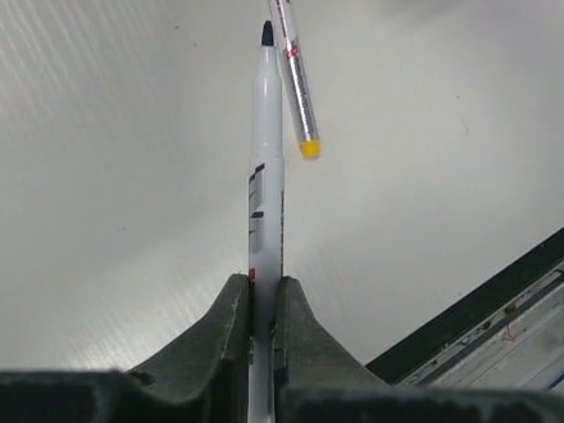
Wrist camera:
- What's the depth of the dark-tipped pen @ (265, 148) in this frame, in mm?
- 138 millimeters
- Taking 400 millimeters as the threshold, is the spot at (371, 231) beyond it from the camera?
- No
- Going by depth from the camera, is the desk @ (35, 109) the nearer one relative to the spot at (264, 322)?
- No
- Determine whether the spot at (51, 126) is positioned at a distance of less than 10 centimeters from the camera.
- No
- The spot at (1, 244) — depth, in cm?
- 20.9 centimeters
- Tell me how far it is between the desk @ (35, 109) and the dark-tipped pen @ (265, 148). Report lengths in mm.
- 127 millimeters
